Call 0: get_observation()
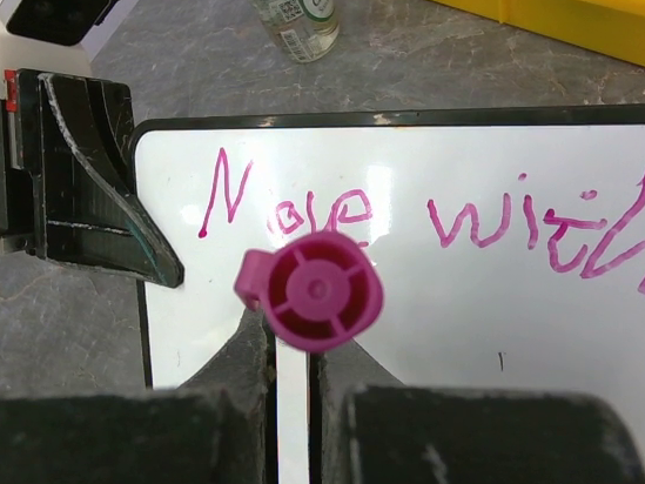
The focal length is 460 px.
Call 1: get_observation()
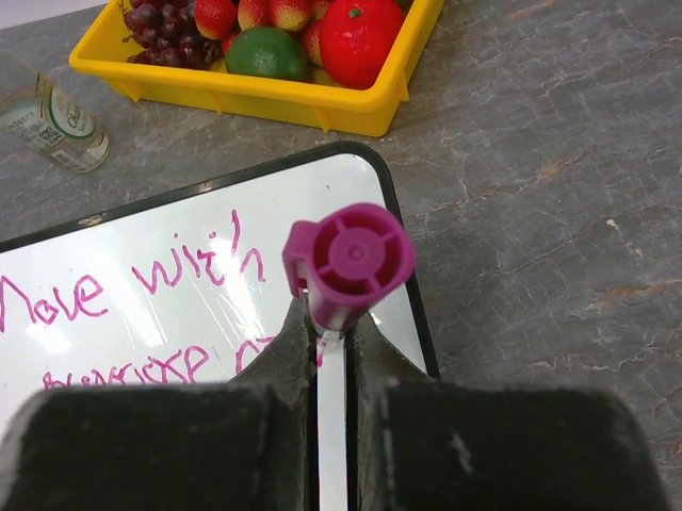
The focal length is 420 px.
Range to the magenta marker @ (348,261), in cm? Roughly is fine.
6

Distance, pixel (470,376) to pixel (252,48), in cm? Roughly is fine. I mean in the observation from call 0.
42

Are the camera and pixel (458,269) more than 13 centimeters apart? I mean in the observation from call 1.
Yes

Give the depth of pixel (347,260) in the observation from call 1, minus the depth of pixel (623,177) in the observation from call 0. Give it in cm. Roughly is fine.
-7

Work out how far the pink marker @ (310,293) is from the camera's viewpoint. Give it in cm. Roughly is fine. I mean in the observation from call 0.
6

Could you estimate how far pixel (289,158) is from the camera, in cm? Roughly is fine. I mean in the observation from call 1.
19

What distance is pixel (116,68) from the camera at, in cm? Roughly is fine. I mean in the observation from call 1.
41

